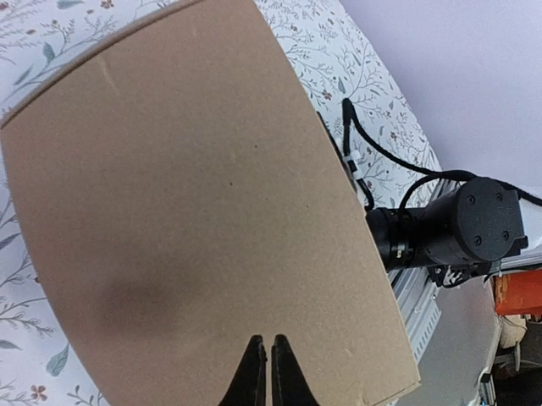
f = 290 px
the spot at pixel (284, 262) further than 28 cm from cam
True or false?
False
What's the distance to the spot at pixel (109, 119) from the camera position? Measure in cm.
12.6
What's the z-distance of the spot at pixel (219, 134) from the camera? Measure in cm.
12.9
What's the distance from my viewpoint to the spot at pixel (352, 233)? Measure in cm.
12.8
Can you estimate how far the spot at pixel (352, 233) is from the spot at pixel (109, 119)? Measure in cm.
13.0
